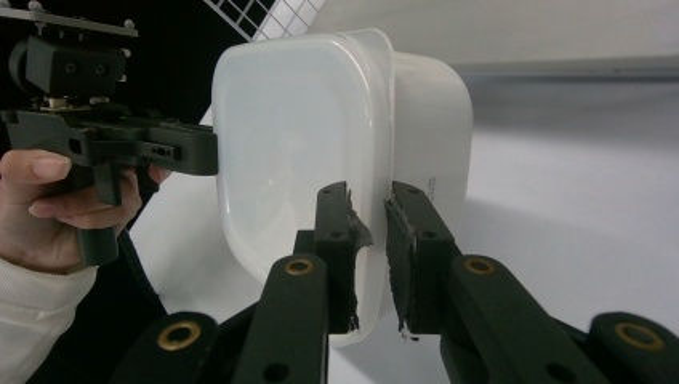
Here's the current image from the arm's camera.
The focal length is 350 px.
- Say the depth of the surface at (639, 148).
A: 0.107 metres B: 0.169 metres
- B
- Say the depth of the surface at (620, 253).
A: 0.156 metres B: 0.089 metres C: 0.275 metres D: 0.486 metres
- A
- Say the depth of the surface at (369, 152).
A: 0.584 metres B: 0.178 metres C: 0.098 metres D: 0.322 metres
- C
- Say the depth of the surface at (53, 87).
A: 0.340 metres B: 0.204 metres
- B
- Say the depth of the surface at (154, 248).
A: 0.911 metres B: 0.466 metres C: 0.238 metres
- B
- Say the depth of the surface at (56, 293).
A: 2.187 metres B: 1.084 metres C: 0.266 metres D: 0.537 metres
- C
